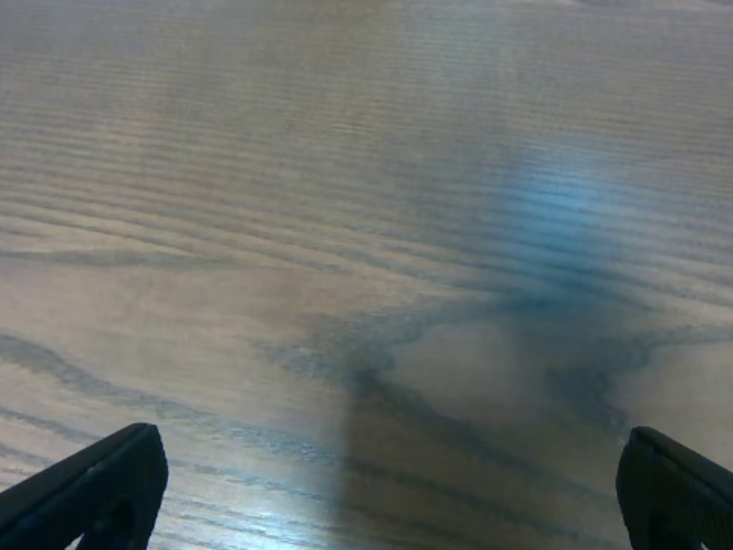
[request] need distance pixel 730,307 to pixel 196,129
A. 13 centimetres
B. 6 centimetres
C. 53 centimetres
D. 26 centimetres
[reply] D
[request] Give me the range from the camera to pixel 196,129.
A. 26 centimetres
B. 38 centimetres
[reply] A
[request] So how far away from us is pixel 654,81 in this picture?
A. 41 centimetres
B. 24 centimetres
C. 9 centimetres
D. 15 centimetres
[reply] B
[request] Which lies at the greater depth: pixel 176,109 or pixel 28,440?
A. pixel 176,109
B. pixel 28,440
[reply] A
